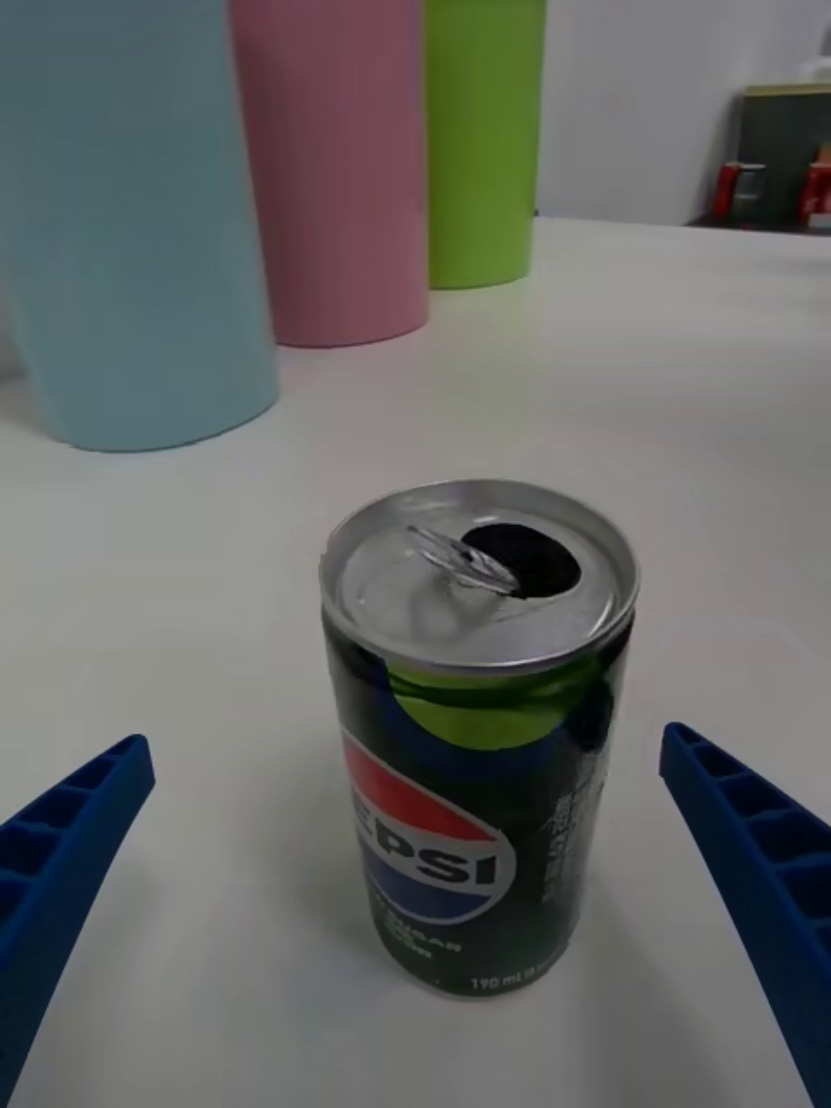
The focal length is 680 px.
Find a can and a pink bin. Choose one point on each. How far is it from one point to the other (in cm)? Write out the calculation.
Can: at (476, 676), depth ≈ 9.6 cm
Pink bin: at (333, 116), depth ≈ 43.9 cm
Offset across the image ≈ 31.0 cm
Depth offset = 43.9 − 9.6 = 34.3 cm
Distance = √(offset across the image² + depth offset²) = √(31.0² + 34.3²) = 46.2 cm
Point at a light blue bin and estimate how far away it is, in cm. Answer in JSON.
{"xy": [130, 260], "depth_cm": 33.9}
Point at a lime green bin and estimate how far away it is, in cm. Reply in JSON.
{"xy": [483, 75], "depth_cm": 54.5}
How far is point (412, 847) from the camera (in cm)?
12.1
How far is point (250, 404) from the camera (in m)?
0.414
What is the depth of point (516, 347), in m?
0.507
